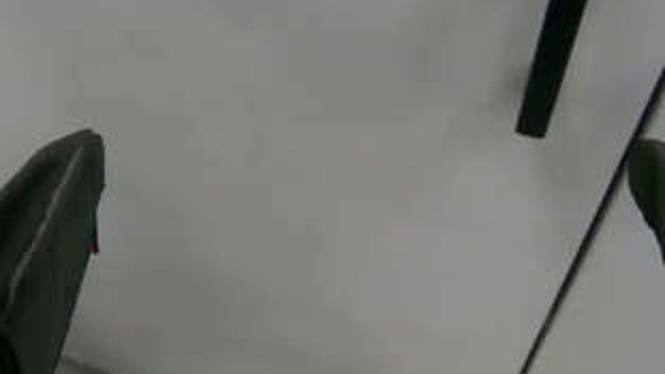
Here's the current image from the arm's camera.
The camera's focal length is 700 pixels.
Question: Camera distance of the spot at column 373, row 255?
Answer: 38.7 cm.

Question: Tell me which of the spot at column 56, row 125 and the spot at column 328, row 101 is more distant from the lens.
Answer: I'd go with the spot at column 56, row 125.

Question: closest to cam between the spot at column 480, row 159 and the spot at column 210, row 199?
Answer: Pretty sure it's the spot at column 480, row 159.

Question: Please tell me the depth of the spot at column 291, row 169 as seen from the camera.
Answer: Depth: 35.8 cm.

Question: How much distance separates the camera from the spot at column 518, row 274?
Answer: Roughly 35.3 cm from the viewpoint.

